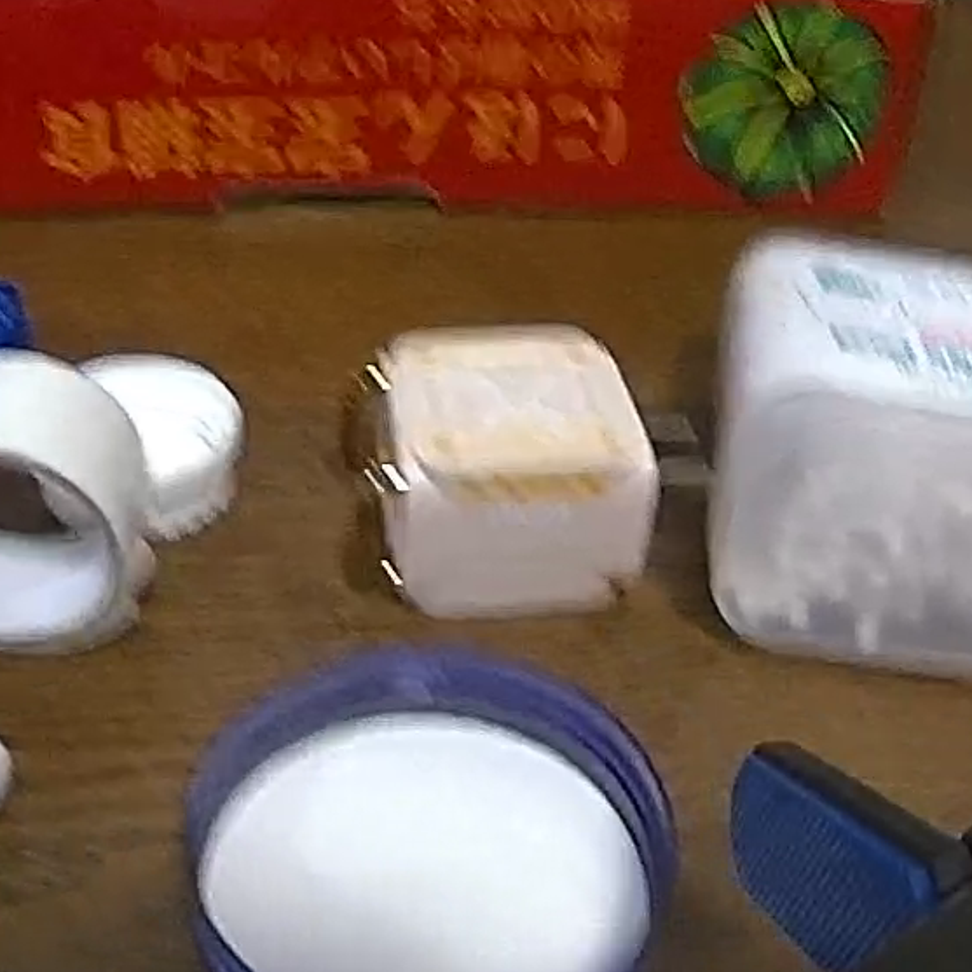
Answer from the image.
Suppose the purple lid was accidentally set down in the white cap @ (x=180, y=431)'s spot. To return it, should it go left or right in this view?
Right.
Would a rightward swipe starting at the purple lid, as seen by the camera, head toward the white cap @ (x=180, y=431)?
No.
